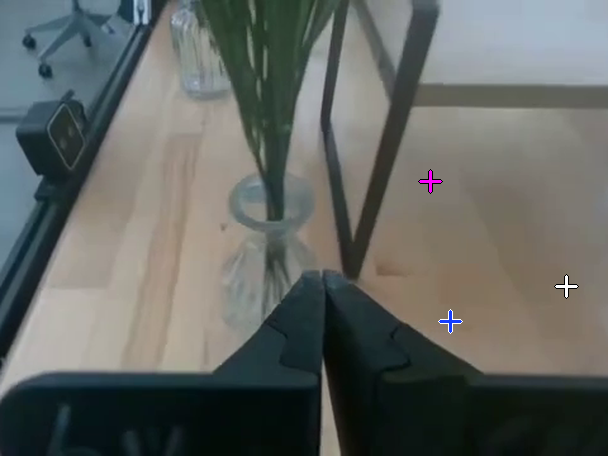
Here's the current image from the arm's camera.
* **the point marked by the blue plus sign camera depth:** 274 millimetres.
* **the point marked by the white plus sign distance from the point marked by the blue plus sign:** 96 millimetres.
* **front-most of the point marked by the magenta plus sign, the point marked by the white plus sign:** The point marked by the white plus sign.
